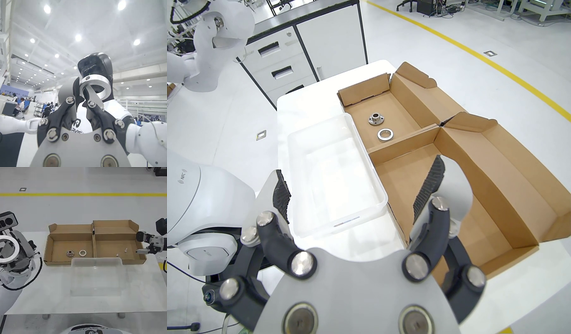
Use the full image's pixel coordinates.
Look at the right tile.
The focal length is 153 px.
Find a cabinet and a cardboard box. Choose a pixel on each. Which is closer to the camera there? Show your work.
Cabinet: pixel (287, 69), depth ≈ 94.3 cm
Cardboard box: pixel (400, 151), depth ≈ 43.2 cm
Comparison: 43.2 < 94.3
Answer: cardboard box
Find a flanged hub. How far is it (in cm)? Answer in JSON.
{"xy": [375, 120], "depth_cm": 53.0}
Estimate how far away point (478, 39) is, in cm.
198.8
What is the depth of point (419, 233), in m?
0.08
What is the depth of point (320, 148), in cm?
52.4
